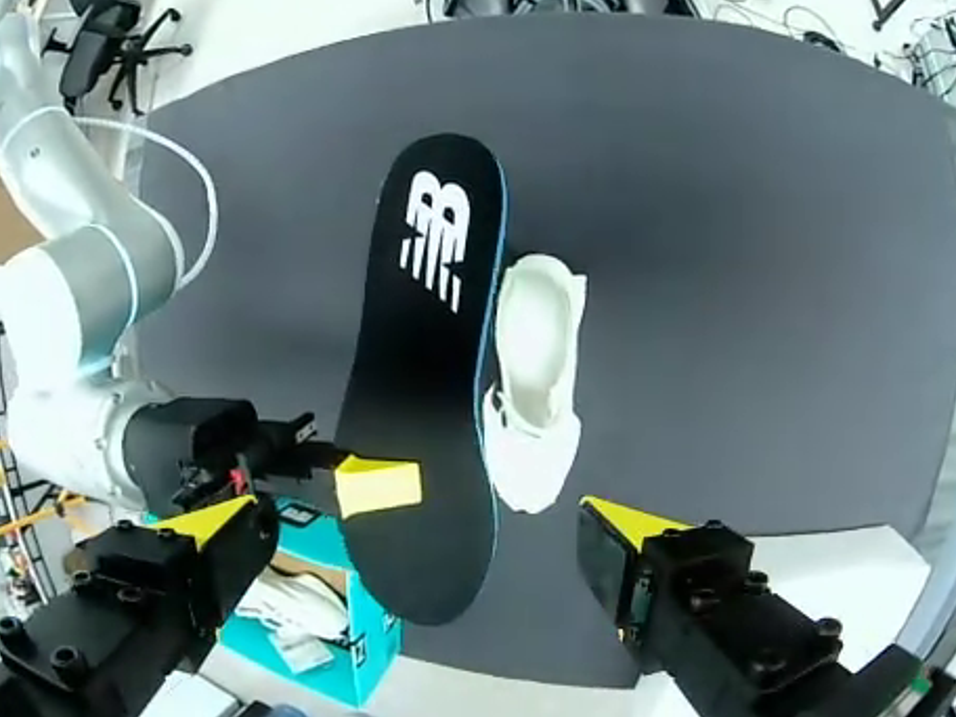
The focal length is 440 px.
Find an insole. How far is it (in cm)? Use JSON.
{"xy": [426, 393], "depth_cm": 19.9}
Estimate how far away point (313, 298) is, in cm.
60.4
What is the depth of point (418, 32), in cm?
51.4
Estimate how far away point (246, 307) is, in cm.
65.0
